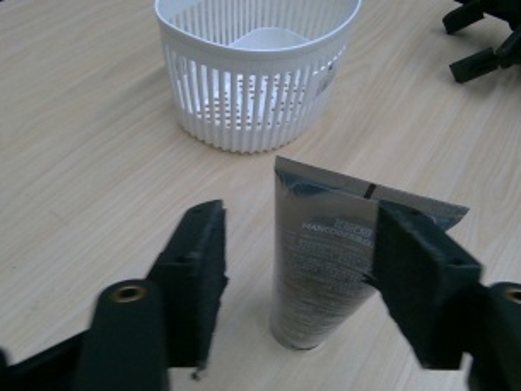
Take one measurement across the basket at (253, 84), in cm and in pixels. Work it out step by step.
Physical size ≈ 12.2 cm
Edges: (169, 76), (333, 76)
Apparent size = 333 − 169 = 164 px
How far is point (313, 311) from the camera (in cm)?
17.2
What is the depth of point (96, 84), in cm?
34.0
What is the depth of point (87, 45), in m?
0.372
